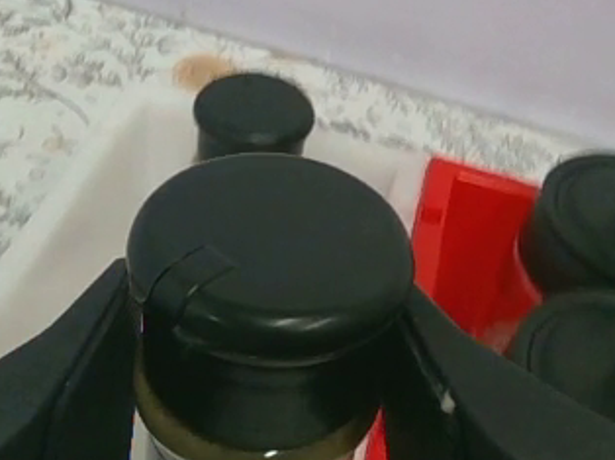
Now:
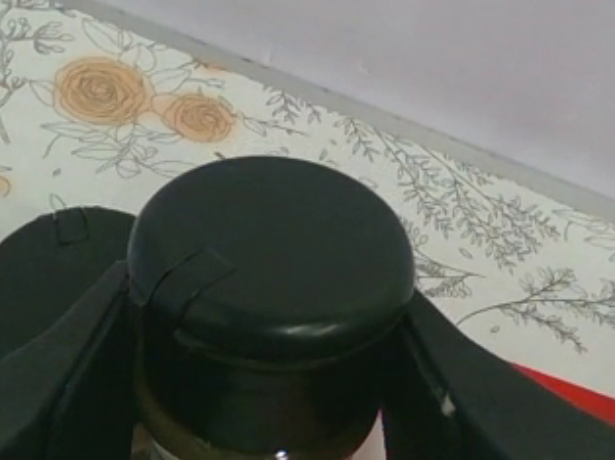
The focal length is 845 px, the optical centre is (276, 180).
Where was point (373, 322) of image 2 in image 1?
on the gripper
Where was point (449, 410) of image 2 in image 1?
on the gripper
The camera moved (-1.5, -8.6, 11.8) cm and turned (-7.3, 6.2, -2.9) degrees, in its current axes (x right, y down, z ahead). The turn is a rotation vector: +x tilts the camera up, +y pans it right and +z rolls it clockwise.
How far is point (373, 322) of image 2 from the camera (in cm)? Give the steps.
Match in image 1: it moves with the camera, so can't triangulate
Depth by eye ~ 11.0 cm
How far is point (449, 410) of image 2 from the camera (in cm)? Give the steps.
Match in image 1: it moves with the camera, so can't triangulate
Depth by eye ~ 9.0 cm
